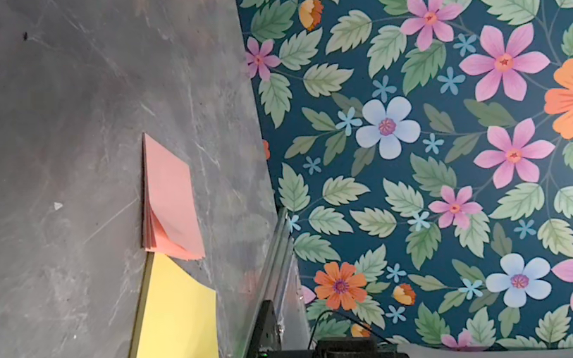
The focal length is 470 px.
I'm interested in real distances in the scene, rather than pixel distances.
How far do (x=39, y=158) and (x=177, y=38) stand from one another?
0.22 metres

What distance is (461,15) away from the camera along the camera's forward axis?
665mm

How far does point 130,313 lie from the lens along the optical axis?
0.28 metres

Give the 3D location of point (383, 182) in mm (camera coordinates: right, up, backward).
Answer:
(146, -5, -764)

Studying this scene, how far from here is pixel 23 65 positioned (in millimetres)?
208

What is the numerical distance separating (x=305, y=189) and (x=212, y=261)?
0.37 m

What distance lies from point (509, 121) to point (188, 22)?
49.4cm

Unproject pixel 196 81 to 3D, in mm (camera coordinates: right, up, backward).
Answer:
(-88, 86, -439)

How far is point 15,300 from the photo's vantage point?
18.8 centimetres

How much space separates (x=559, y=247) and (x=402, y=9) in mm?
421

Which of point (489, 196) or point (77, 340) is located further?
point (489, 196)

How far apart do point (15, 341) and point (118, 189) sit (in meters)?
0.11

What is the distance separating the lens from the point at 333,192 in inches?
30.65

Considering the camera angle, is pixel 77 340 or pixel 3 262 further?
pixel 77 340

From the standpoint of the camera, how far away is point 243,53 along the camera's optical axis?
0.63 m

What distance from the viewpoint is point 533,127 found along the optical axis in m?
0.71

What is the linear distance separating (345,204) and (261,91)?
220mm

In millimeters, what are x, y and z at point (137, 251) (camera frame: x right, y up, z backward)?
(-96, -43, -294)

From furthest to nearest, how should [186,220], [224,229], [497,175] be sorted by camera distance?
[497,175] > [224,229] > [186,220]

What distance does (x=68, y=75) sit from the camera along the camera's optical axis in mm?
241

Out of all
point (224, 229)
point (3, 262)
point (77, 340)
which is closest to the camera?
point (3, 262)

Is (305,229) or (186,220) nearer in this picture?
(186,220)

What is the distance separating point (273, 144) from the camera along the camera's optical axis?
758 millimetres
